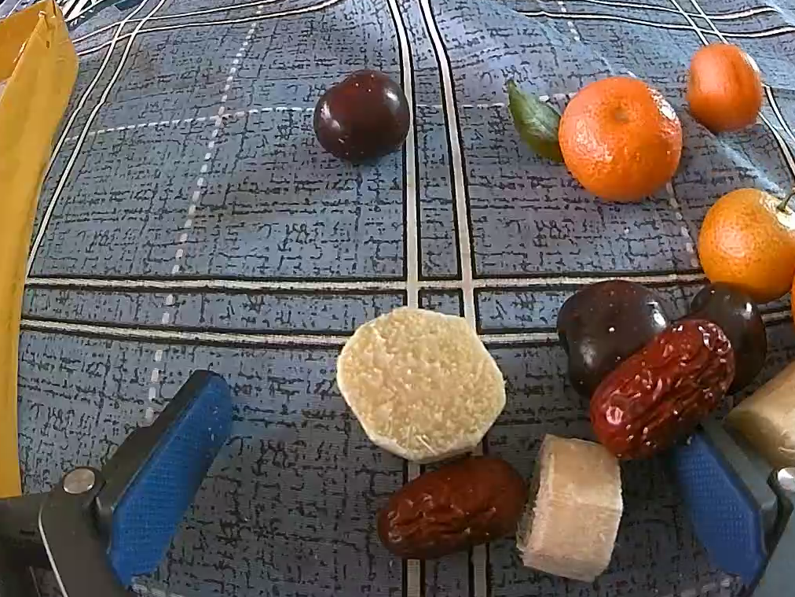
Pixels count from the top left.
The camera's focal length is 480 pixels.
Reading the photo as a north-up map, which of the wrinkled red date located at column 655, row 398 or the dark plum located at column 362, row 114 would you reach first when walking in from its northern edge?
the dark plum
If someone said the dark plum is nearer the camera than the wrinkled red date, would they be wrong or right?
wrong
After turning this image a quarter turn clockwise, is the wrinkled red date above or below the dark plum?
below
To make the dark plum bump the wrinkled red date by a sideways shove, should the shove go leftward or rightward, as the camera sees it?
rightward
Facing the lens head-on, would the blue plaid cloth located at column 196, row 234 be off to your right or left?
right
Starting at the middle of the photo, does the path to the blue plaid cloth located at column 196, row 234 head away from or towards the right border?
away from
